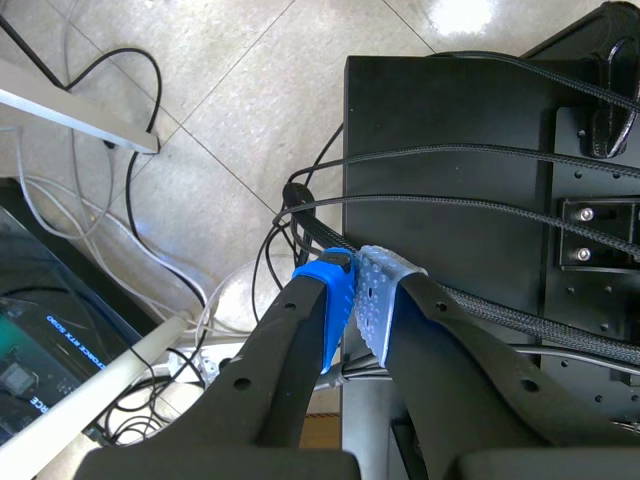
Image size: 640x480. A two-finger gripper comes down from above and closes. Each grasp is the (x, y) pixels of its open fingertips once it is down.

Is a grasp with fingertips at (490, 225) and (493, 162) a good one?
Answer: No

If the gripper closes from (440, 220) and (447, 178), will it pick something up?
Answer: Yes

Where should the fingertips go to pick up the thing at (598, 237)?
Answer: [[440, 220], [446, 178]]

